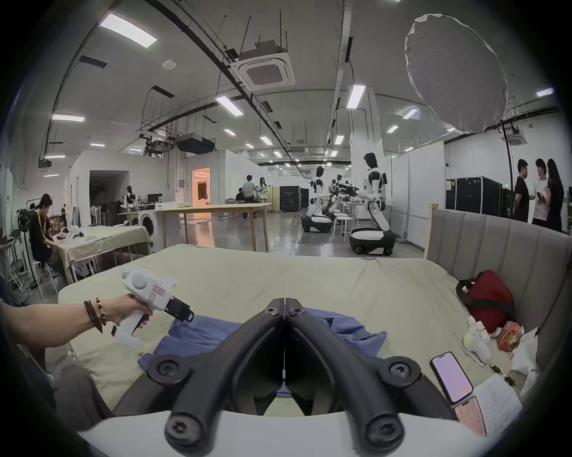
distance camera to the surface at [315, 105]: 6000 mm.
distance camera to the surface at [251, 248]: 2843 mm.
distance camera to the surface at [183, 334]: 354 mm.
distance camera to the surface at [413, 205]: 2509 mm.
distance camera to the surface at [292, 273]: 833 mm.
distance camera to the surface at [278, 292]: 651 mm.
